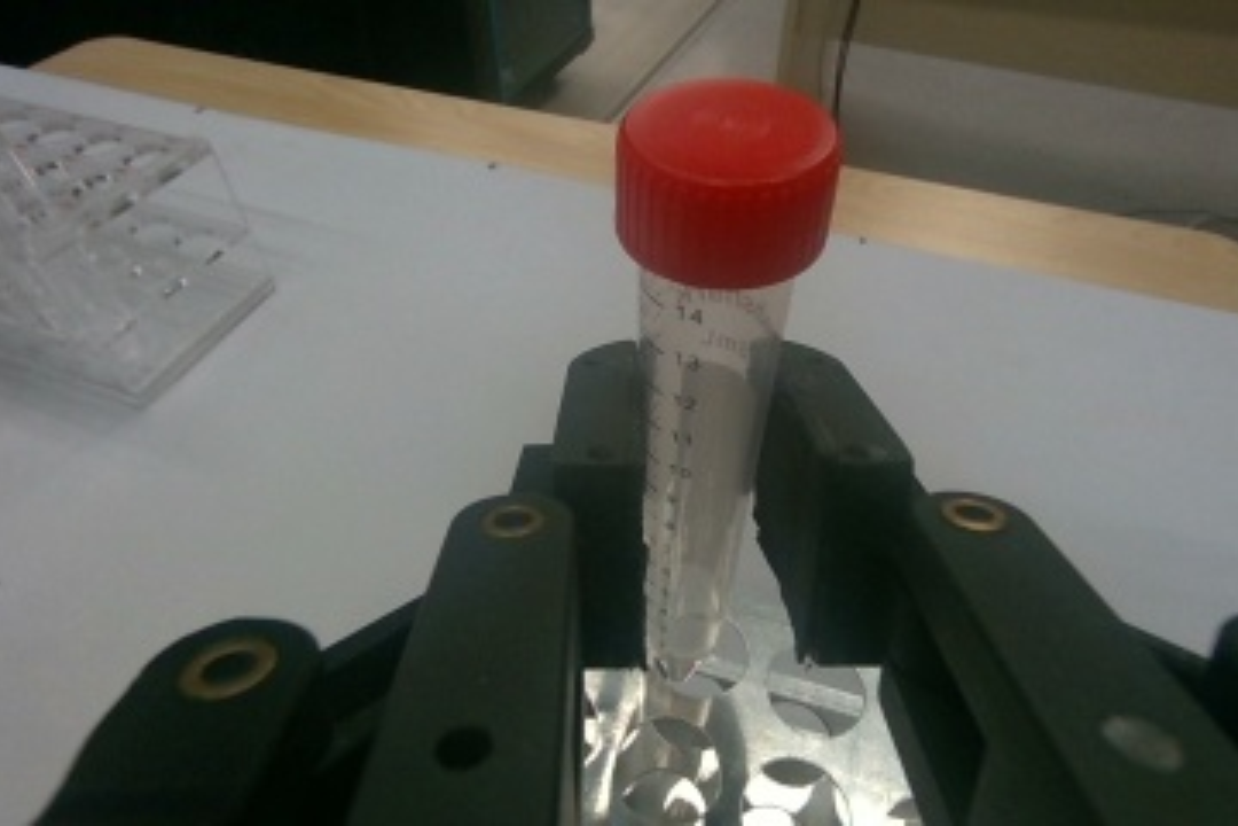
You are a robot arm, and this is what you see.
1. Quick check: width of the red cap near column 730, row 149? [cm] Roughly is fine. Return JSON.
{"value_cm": 2}
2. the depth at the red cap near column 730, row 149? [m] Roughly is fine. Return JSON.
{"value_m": 0.06}
